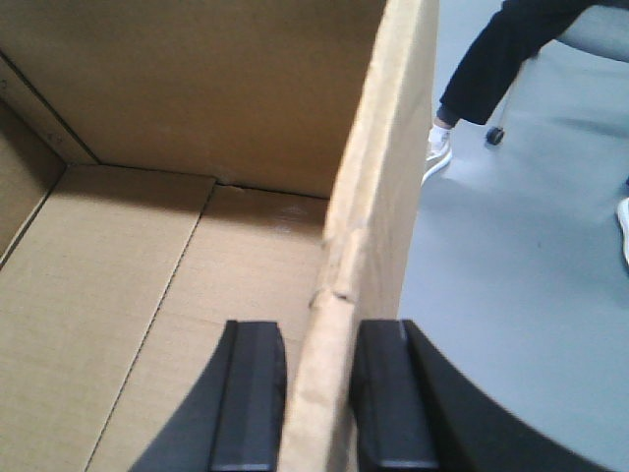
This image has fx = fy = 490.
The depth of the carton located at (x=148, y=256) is 34 cm.
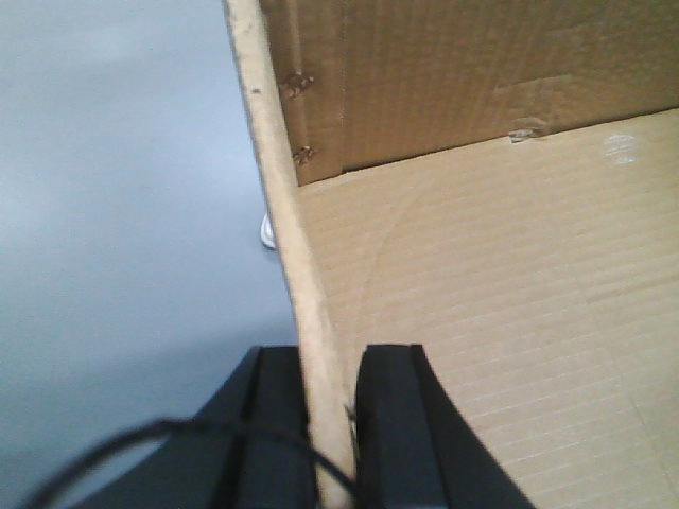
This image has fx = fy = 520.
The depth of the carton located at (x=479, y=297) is 29 cm.
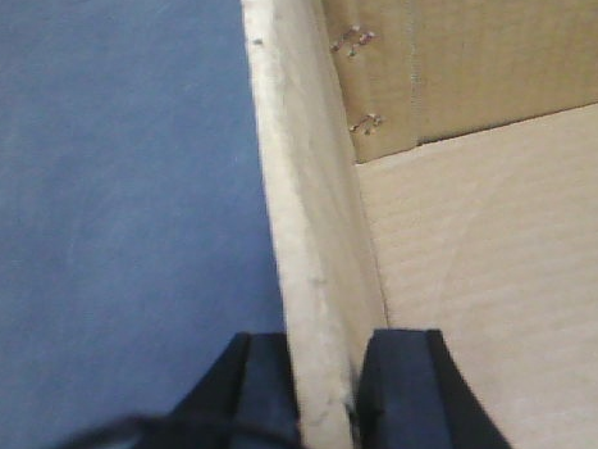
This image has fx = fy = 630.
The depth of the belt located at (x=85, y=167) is 60 cm.
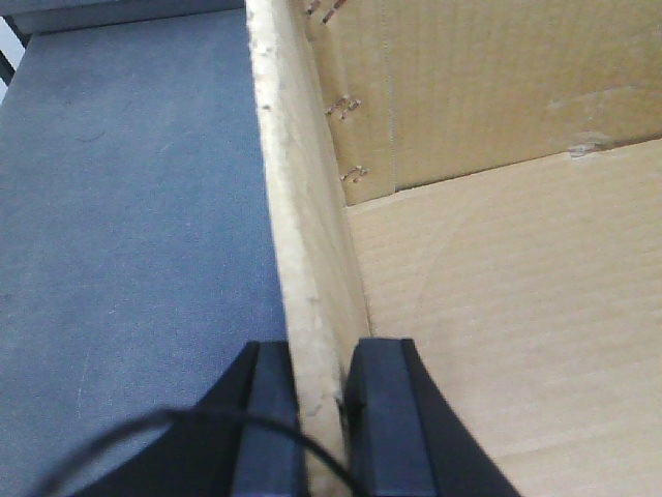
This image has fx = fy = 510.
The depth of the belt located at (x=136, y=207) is 60 cm.
